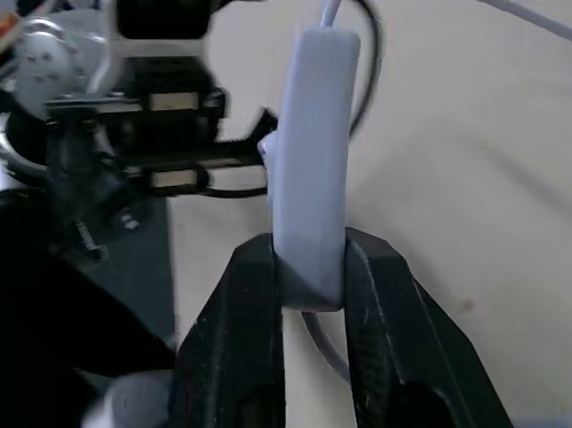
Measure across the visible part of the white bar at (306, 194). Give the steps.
Real size ≈ 5.7 cm
Edges: (299, 307), (317, 29)
Apparent size = √((317 - 299)² + (307 - 29)²) = 279 px
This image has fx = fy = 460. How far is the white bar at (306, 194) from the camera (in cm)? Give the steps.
Distance from the camera = focal length · real size / apparent size = 460 · 5.7 / 279 = 9.4 cm
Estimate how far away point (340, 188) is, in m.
0.09
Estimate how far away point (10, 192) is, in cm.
32.0
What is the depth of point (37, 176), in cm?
30.7
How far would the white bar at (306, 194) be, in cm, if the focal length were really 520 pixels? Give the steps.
Distance from the camera = focal length · real size / apparent size = 520 · 5.7 / 279 = 10.6 cm
